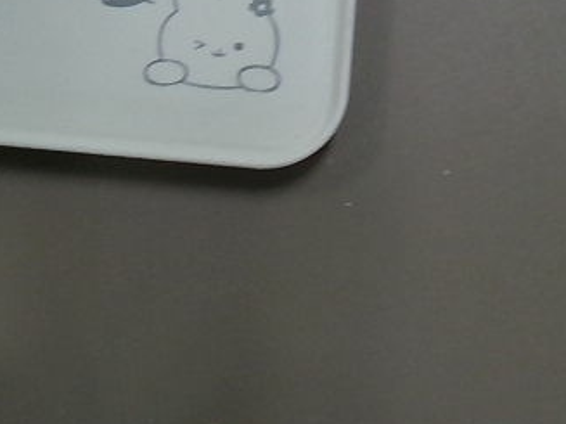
pixel (194, 102) depth (from camera): 14in.
pixel (255, 115) depth from viewpoint: 14in.
pixel (168, 237) z distance from camera: 13in.
lens-to-pixel (296, 101) distance: 14in.
